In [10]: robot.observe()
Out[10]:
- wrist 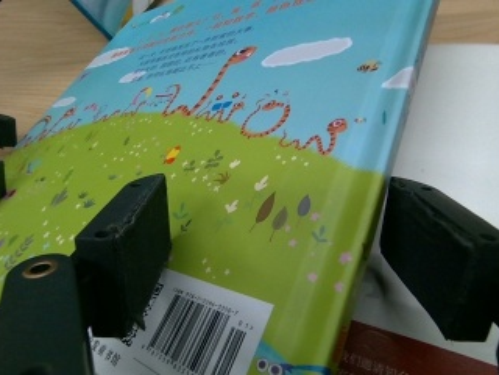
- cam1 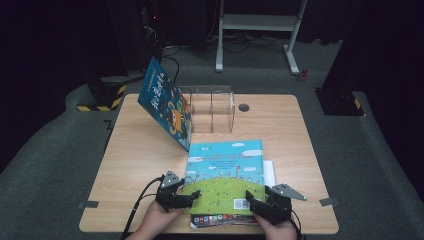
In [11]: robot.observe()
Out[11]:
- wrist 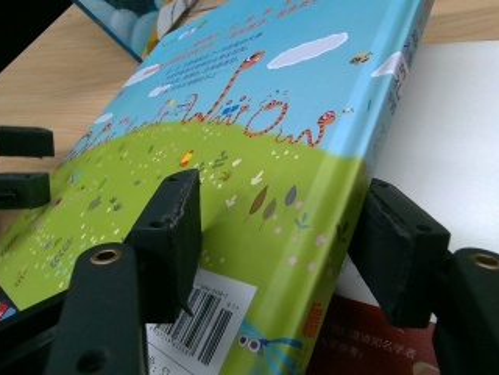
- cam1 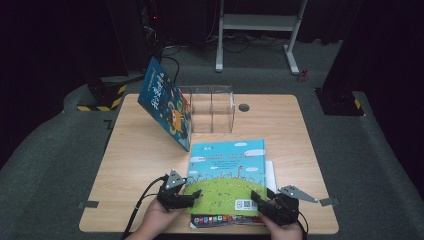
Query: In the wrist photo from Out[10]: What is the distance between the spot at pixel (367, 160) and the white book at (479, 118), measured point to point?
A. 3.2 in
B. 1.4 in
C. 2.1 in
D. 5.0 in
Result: A
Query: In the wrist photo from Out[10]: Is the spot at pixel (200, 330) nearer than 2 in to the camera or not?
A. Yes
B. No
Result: B
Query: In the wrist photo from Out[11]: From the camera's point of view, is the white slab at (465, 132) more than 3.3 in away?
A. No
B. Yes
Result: B
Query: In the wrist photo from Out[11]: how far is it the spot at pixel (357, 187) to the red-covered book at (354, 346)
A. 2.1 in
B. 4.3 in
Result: A
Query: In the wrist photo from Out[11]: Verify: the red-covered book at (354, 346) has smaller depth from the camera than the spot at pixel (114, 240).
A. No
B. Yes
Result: B
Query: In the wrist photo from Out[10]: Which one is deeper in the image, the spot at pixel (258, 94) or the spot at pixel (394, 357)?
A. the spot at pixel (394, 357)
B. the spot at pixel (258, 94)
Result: B
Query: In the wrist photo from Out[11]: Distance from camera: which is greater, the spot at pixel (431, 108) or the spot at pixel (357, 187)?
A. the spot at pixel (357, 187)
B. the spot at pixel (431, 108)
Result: B
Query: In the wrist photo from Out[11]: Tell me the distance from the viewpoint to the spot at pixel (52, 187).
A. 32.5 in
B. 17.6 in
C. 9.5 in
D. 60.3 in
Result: C
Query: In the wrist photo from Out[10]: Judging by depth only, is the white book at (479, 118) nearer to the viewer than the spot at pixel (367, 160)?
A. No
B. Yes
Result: A
